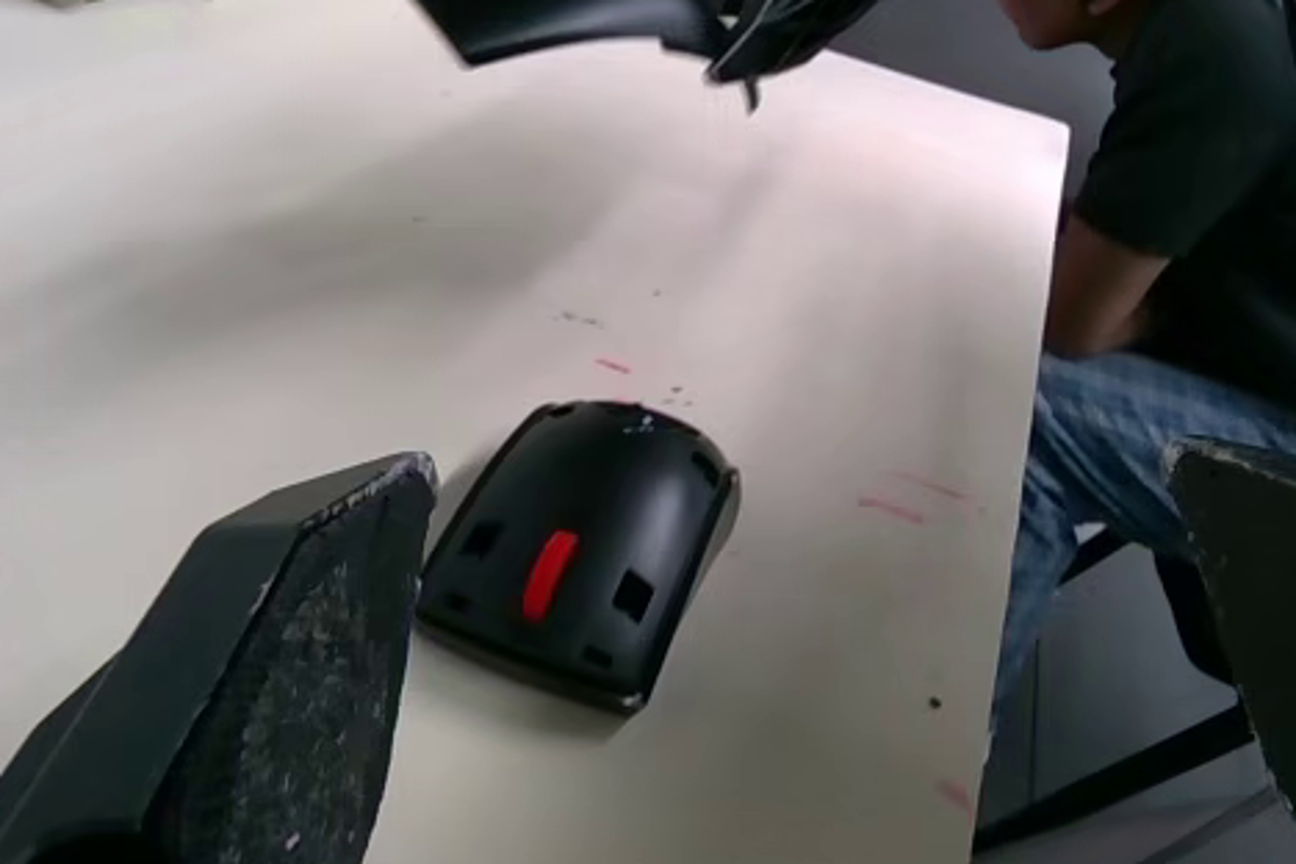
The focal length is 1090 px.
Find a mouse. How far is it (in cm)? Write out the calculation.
Position in the image: (574, 555)
Edges: (472, 489), (692, 595)
Size in pixels = √((692 - 472)² + (595 - 489)²) = 244 px
Actual size ≈ 5.4 cm
Distance from the camera = focal length · actual size / size in pixels = 1090 · 5.4 / 244 = 24.1 cm
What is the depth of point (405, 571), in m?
0.096
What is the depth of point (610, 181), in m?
0.466
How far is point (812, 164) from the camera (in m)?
0.542
